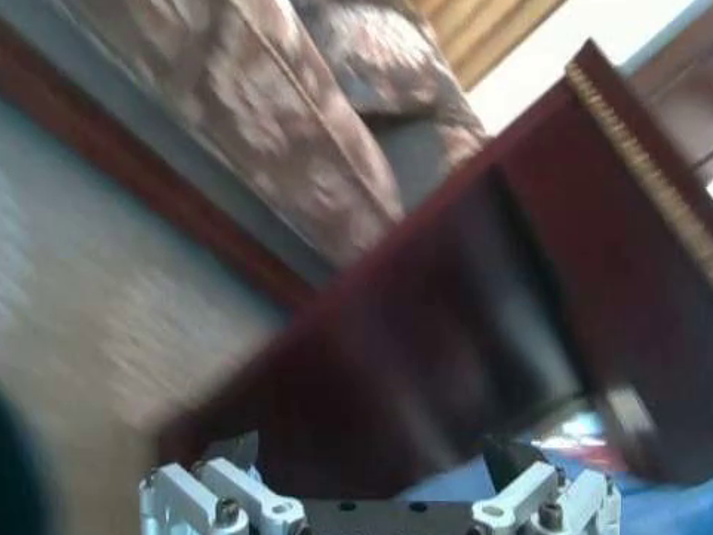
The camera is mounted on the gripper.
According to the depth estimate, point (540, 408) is 0.559 metres from the camera.
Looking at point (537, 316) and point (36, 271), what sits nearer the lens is point (537, 316).
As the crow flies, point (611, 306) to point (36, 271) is 0.828 metres.
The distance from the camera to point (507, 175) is 0.664 metres.
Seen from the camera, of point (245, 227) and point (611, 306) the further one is point (245, 227).
